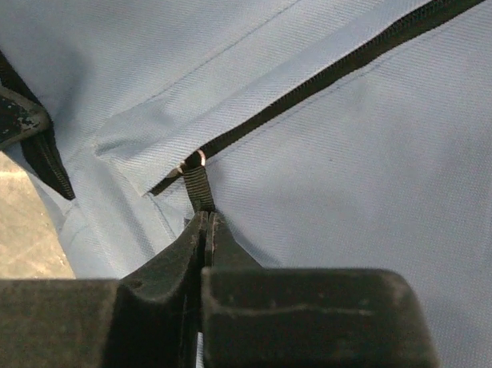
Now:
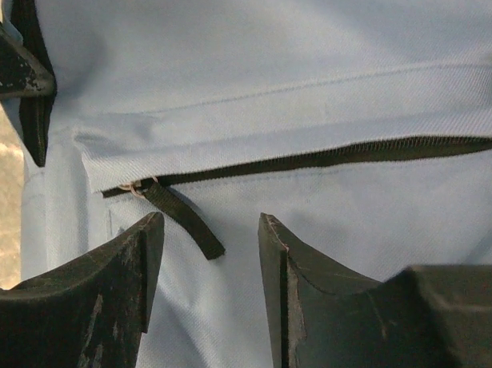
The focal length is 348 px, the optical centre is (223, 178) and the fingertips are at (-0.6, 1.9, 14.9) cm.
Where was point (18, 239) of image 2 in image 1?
[33, 260]
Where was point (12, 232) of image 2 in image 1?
[23, 254]
